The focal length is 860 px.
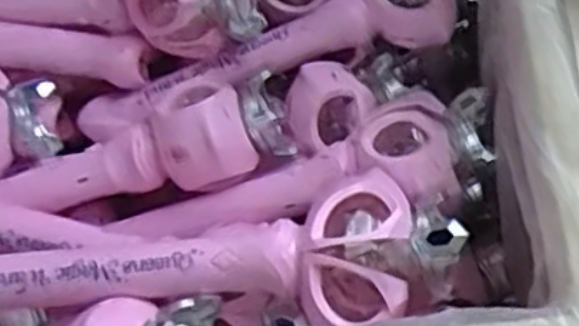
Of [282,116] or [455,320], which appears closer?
[455,320]

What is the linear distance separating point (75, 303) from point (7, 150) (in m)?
0.173

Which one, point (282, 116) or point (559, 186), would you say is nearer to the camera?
point (559, 186)

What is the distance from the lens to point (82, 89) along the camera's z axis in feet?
2.506

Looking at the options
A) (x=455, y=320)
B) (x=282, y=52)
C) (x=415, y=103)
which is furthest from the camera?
(x=282, y=52)

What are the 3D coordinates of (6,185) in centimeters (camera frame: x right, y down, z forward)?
(-21.5, 1.6, 69.6)

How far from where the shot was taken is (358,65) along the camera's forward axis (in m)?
0.757

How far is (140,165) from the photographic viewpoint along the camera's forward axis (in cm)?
68.3

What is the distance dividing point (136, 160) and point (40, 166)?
81mm

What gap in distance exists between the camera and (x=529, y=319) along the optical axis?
16.32 inches

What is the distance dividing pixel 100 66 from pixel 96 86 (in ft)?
0.137

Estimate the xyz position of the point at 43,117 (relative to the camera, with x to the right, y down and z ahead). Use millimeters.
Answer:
(-202, -38, 746)

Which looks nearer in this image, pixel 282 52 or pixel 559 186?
pixel 559 186

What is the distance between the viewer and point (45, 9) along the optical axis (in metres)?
0.737

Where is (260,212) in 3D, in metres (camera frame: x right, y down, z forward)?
(-0.020, 0.037, 0.657)

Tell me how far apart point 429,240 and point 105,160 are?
0.272 m

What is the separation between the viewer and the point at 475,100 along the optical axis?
2.037ft

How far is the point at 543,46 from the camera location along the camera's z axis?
19.79 inches

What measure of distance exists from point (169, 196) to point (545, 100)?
0.327 m

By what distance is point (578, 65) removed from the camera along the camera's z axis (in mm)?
518

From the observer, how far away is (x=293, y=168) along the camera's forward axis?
0.665m

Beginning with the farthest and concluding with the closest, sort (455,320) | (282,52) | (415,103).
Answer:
(282,52), (415,103), (455,320)

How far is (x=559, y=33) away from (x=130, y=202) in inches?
14.29
